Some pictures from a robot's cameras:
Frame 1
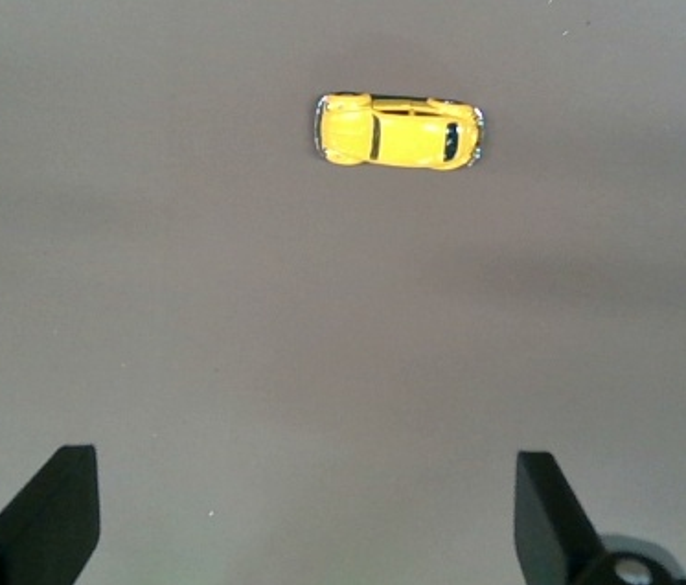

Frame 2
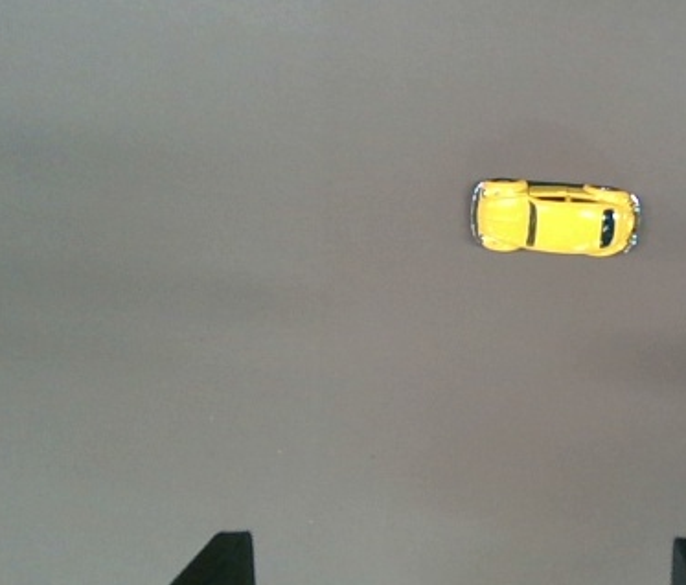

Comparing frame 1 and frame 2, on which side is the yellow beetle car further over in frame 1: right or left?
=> left
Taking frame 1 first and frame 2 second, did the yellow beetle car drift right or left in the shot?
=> right
